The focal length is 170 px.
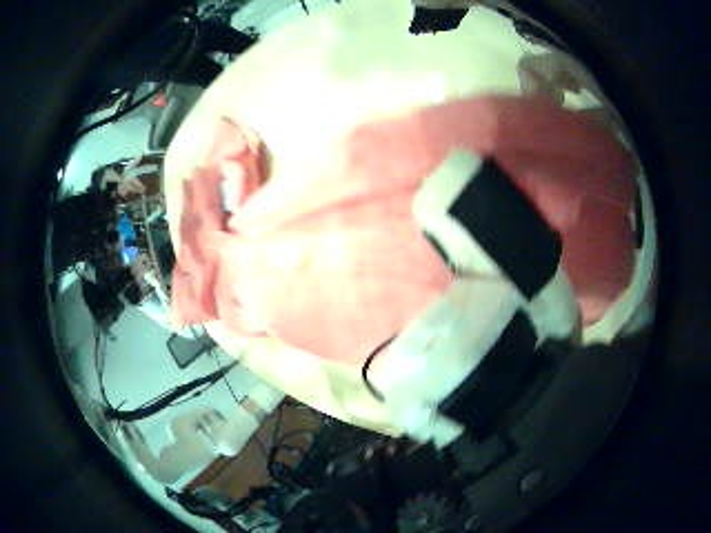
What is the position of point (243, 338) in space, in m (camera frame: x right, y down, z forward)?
(-0.259, 0.187, 0.341)

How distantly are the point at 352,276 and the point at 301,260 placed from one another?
45mm

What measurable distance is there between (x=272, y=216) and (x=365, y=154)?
0.10 m

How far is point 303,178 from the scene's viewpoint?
0.433 feet

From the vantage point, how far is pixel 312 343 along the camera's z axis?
6.42 inches

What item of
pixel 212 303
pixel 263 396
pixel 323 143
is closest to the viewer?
pixel 323 143

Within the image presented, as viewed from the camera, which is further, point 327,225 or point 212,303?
point 212,303

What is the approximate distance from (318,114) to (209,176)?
6.74 inches

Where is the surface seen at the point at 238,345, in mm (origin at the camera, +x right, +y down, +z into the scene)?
(-310, 233, 382)

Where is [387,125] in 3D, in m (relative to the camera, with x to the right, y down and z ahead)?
(0.028, -0.101, 0.100)

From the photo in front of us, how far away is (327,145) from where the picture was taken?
12.2 centimetres

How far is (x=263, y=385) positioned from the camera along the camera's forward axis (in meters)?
0.41

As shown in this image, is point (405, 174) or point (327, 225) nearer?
point (405, 174)

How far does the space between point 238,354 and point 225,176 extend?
50.9 centimetres

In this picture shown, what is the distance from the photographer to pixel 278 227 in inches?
5.58

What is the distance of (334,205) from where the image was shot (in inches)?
5.08

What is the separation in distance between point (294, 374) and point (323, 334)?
22.6 cm

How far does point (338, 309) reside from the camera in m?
0.14

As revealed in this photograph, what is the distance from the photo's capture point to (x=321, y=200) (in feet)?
0.43

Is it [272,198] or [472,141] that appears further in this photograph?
[272,198]

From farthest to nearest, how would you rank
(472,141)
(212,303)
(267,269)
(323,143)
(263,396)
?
1. (263,396)
2. (212,303)
3. (267,269)
4. (323,143)
5. (472,141)

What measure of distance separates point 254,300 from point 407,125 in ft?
0.66

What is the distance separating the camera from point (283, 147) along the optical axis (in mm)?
138
